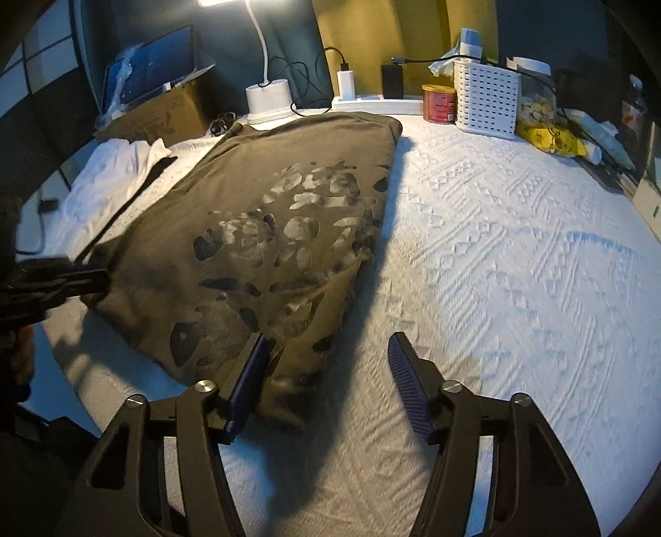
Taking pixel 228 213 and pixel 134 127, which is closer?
pixel 228 213

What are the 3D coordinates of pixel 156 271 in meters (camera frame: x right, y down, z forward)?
(-0.121, 0.001, 0.150)

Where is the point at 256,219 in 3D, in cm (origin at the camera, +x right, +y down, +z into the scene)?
(-5.5, -3.8, 18.4)

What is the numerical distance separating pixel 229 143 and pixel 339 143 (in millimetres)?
165

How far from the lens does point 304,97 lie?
1.485 ft

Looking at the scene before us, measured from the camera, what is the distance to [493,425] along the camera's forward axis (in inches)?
2.27

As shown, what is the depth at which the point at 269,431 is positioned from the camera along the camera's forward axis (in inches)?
4.03

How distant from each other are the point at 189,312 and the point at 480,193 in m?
0.250

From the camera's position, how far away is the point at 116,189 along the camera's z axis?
300mm

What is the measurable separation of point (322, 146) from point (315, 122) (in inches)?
3.22

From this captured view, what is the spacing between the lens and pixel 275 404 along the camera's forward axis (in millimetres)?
97

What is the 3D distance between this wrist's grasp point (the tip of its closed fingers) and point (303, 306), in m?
0.023

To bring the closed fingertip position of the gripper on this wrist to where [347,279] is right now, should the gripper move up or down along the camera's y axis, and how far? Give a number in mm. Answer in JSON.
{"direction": "up", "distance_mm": 31}

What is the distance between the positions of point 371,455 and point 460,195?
21.0 centimetres

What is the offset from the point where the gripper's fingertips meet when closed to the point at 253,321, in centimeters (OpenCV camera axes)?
(-4.1, -0.9, 0.2)

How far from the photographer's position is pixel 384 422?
0.099 m

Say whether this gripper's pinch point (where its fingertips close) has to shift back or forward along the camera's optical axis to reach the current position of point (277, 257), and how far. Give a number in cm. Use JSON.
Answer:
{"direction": "forward", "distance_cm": 2.9}

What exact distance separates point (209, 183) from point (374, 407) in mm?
252

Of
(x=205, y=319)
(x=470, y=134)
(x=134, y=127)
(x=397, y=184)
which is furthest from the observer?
(x=134, y=127)

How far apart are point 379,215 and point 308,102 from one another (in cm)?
43.2

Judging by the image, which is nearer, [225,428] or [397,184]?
[225,428]

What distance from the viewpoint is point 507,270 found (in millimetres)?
141

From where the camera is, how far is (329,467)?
3.48 inches

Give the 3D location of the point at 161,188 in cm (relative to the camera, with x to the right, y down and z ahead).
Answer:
(-24.7, -11.9, 30.2)

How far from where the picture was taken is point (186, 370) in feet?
0.363

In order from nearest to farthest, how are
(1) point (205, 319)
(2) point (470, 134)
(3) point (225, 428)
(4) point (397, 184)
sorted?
(3) point (225, 428), (1) point (205, 319), (4) point (397, 184), (2) point (470, 134)

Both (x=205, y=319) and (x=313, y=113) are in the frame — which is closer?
(x=205, y=319)
